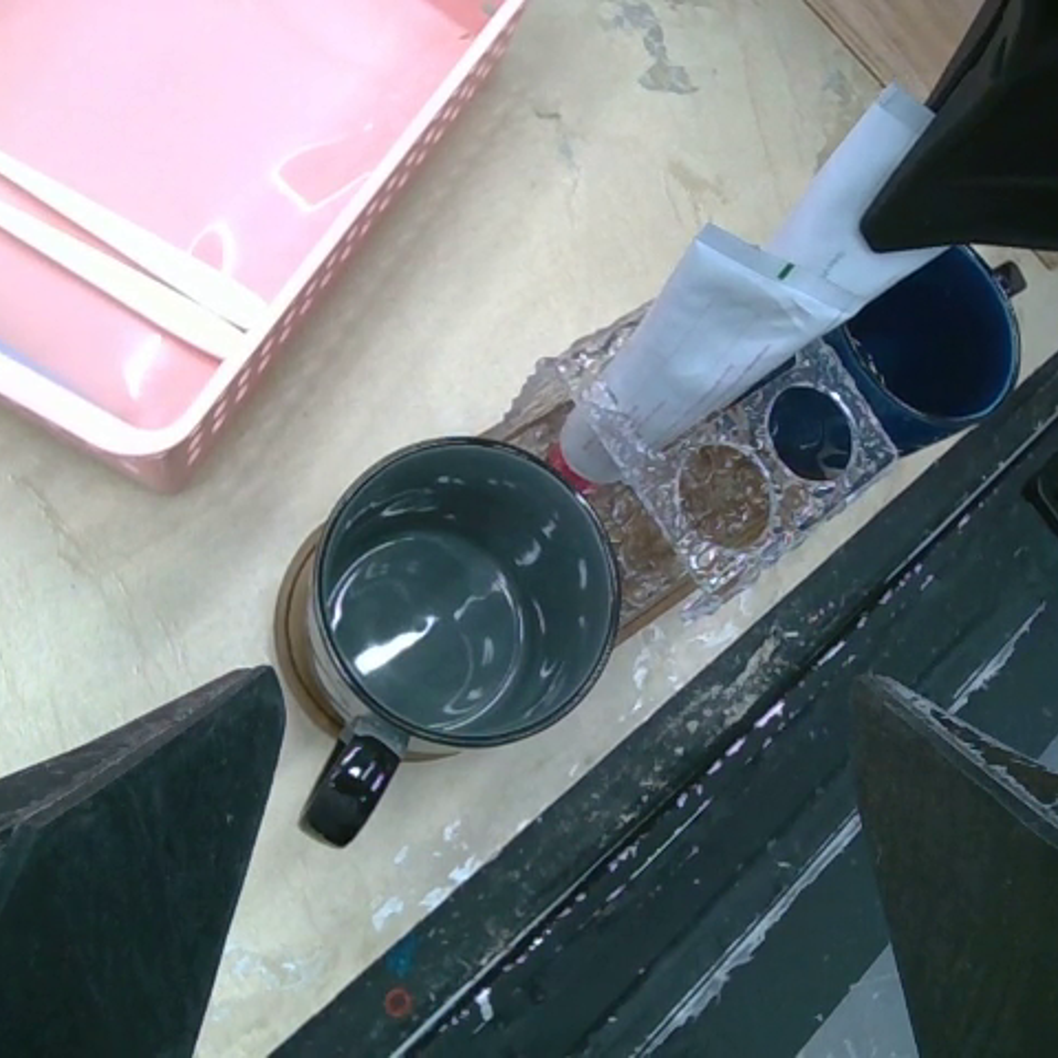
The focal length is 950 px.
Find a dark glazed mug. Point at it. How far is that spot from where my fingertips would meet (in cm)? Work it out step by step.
Where the fingertips would meet: at (562, 691), depth ≈ 14.8 cm
Dark glazed mug: at (463, 600), depth ≈ 35.2 cm
Forward = object depth - fingertip depth = 35.2 - 14.8 = 20.4 cm
Right of the fingertips ≈ -4.7 cm
Down from the fingertips ≈ 0.0 cm
Straight-line distance = √(forward² + right² + down²) = √(20.4² + (-4.7)² + 0.0²) = 20.9 cm
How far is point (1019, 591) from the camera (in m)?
0.493
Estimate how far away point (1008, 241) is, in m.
0.242
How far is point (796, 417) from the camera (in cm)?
34.0
